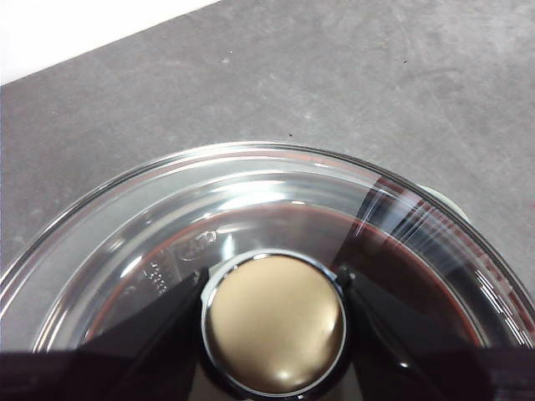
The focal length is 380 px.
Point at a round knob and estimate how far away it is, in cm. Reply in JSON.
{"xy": [276, 322], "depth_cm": 10.0}
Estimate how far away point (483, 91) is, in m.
0.508
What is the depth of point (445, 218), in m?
0.172
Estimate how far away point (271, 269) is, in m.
0.108
